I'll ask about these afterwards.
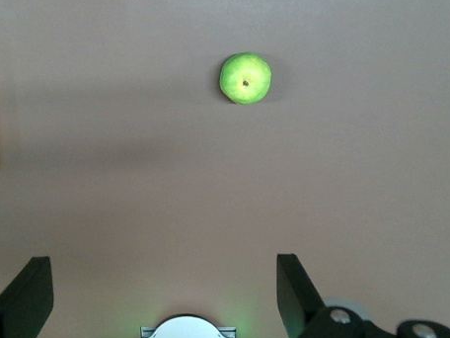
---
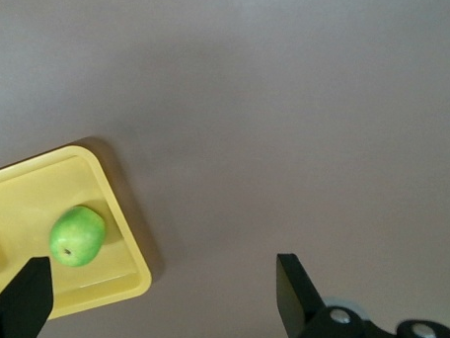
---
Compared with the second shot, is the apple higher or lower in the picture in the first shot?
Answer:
Higher.
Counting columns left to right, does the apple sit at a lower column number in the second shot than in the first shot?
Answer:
Yes.
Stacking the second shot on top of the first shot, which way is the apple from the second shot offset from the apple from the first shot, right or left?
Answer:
Left.
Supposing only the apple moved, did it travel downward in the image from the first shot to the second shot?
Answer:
Yes.
